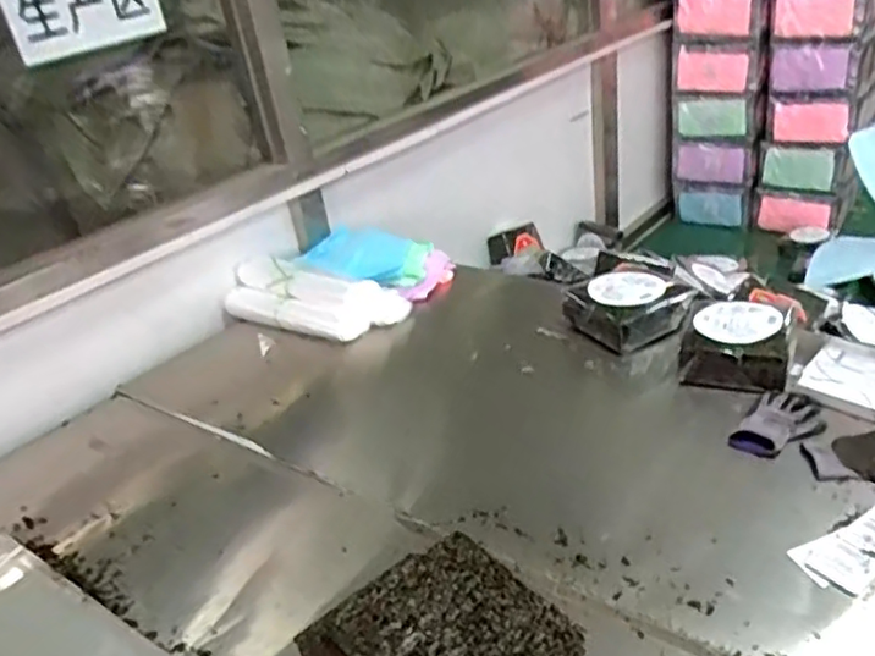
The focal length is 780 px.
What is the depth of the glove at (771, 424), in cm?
127.8
